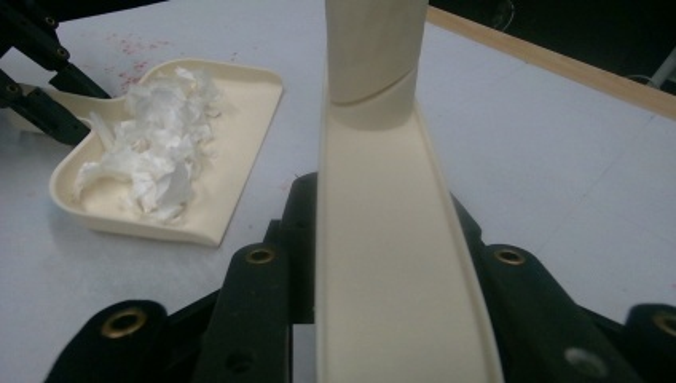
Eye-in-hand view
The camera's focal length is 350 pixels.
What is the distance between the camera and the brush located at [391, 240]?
The distance between the lens and the brush located at [391, 240] is 7.7 cm.
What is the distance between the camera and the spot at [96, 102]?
The distance between the lens and the spot at [96, 102] is 24.9 cm.
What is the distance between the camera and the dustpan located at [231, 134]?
The distance between the lens and the dustpan located at [231, 134] is 26.5 cm.
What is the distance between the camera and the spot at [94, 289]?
The distance between the lens and the spot at [94, 289] is 17.6 cm.
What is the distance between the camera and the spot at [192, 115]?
The distance between the lens and the spot at [192, 115] is 25.7 cm.
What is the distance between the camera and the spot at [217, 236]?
The distance between the lens and the spot at [217, 236] is 20.0 cm.
